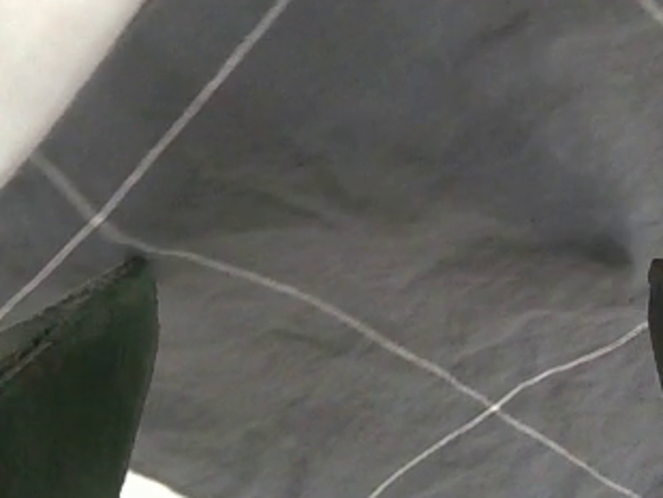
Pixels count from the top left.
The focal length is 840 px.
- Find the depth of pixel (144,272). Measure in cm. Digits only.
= 14.8
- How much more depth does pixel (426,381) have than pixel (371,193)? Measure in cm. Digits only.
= 3.3
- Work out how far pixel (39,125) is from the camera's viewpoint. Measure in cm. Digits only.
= 14.5
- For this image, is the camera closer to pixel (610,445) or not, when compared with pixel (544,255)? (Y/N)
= N
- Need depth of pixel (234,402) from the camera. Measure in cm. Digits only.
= 18.4
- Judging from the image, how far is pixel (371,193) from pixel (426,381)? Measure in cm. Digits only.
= 5.2
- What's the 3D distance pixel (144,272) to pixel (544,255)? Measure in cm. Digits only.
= 7.3
